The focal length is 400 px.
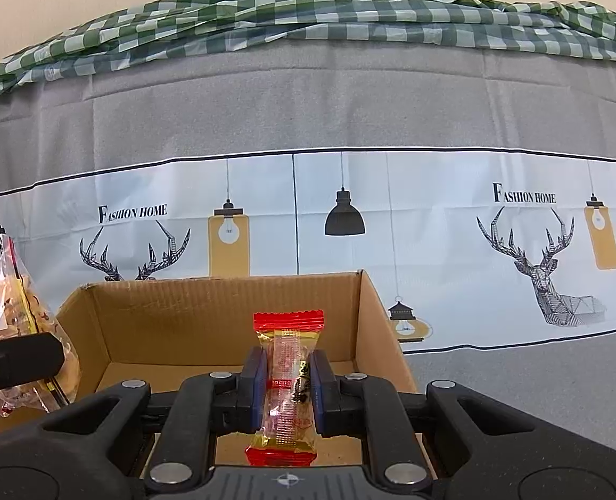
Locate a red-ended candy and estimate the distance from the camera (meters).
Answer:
[287,375], 0.132 meters

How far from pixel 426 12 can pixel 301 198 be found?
0.369 meters

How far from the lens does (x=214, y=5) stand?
1.739ft

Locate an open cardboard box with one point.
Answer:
[197,317]

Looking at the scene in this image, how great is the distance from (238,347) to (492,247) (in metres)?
0.400

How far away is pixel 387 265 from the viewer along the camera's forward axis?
564 millimetres

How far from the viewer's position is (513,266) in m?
0.544

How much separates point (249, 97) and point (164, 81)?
0.137 m

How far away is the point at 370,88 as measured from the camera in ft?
1.849

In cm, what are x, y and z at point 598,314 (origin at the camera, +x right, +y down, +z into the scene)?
(43.8, 9.0, 47.6)

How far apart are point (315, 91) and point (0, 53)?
2.469 ft

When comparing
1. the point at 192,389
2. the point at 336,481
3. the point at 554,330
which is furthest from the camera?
the point at 554,330

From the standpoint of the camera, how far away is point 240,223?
0.579 meters

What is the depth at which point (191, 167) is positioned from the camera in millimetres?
573

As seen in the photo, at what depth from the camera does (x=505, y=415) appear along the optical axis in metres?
0.073

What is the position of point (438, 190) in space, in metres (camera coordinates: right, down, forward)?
(0.196, -0.089, 0.570)

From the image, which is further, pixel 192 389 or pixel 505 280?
pixel 505 280

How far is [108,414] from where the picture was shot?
77mm

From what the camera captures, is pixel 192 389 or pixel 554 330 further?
pixel 554 330
